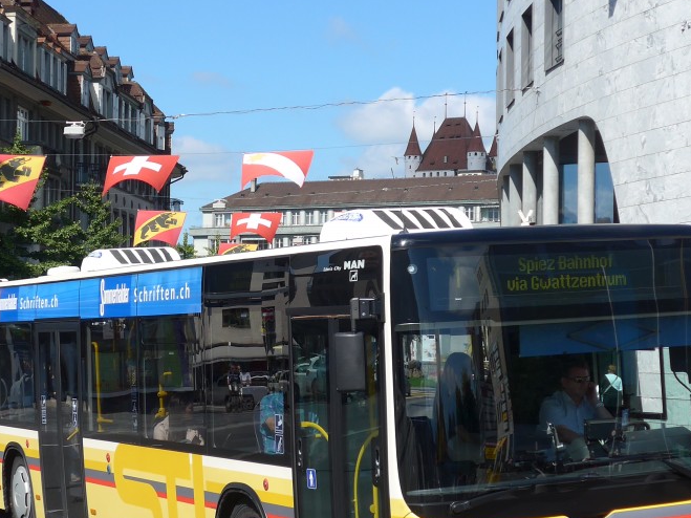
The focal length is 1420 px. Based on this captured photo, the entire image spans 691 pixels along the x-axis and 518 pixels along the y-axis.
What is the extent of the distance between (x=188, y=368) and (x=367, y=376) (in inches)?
105

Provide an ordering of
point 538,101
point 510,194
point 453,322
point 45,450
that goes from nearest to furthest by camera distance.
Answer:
1. point 453,322
2. point 45,450
3. point 538,101
4. point 510,194

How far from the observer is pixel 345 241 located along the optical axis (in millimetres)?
8791

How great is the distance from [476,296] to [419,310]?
13.4 inches

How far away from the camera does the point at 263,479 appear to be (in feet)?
31.1

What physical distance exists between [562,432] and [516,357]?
1.72ft

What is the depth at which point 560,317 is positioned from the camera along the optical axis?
836 cm

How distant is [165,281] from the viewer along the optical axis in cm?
1120

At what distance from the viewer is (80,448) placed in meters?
12.8

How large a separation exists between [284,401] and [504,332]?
5.83 feet

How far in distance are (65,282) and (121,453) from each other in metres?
2.35

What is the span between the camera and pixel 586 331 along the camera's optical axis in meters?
8.43

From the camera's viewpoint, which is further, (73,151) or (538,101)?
(73,151)

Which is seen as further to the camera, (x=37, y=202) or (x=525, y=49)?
(x=37, y=202)

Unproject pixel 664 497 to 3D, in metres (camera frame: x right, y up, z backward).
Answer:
(1.89, -1.42, -8.53)

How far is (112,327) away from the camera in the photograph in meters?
12.2

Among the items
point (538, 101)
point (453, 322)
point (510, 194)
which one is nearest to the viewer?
point (453, 322)

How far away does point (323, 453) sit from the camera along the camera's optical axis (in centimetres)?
880

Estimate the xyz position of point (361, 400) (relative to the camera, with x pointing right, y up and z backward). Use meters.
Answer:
(0.09, -0.84, -8.42)

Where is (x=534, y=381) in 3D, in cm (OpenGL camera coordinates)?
(107, -69, -813)

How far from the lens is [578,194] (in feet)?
106

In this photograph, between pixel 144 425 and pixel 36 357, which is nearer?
pixel 144 425

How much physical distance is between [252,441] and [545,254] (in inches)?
99.0
